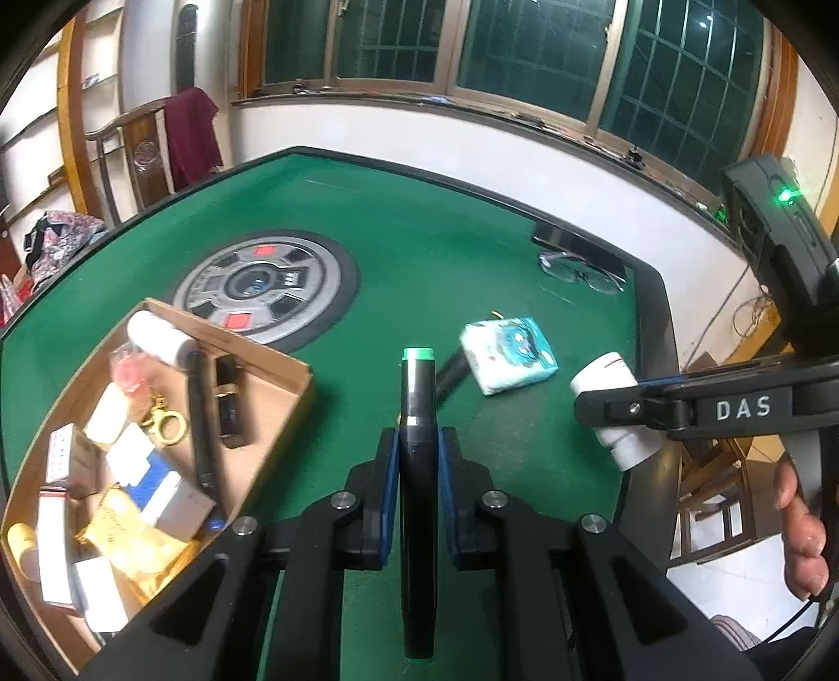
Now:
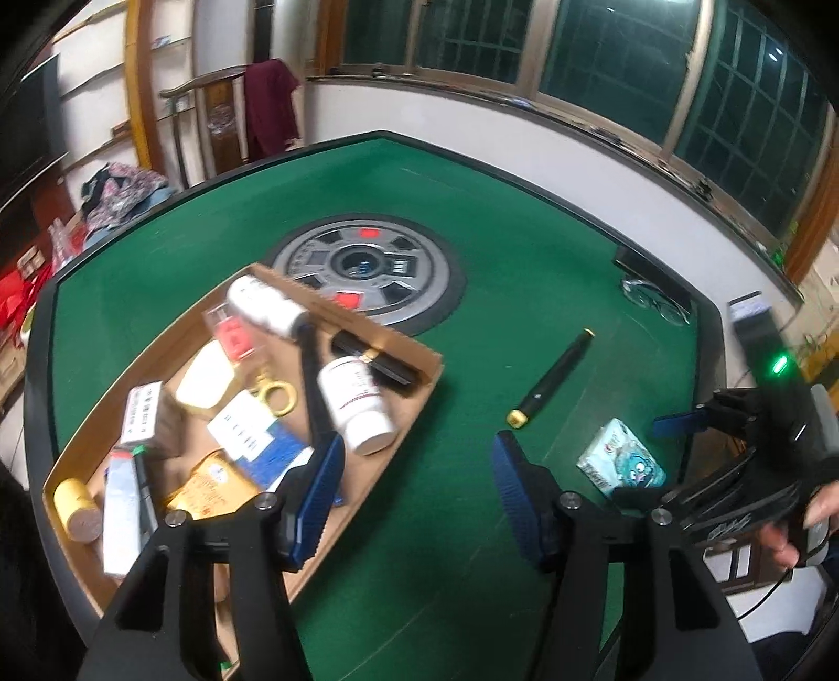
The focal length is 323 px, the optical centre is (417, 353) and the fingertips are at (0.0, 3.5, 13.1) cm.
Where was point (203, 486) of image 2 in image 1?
[106, 517]
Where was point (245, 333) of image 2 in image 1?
[136, 368]
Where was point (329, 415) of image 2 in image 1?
[211, 439]
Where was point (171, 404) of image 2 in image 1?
[84, 442]
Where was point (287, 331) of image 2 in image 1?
[175, 361]
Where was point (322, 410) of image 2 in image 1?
[204, 435]
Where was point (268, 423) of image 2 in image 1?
[145, 451]
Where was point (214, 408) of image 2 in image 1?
[114, 442]
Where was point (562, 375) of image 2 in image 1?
[466, 364]
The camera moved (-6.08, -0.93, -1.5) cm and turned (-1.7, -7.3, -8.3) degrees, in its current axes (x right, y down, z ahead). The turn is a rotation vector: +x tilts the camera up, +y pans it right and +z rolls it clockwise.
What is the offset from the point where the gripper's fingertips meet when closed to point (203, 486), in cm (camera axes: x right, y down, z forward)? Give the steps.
In image 1: (106, 517)
Lens distortion: too large to triangulate
Estimated depth ~ 14.7 cm
Right of the camera ~ -12.6 cm
Down from the camera ~ 7.9 cm
Offset = (right, down, depth) - fingertips = (-12.6, 7.9, 14.7) - (0.0, 3.5, 13.1) = (-12.6, 4.4, 1.6) cm
Is that point where the fingertips would close? no
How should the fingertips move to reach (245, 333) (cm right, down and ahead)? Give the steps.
In image 1: (136, 368)
Lens distortion: too large to triangulate
Estimated depth ~ 22.1 cm
Right of the camera ~ -13.1 cm
Down from the camera ~ -1.5 cm
Offset = (right, down, depth) - fingertips = (-13.1, -1.5, 22.1) - (0.0, 3.5, 13.1) = (-13.1, -5.0, 9.0) cm
Is that point where the fingertips would close? no
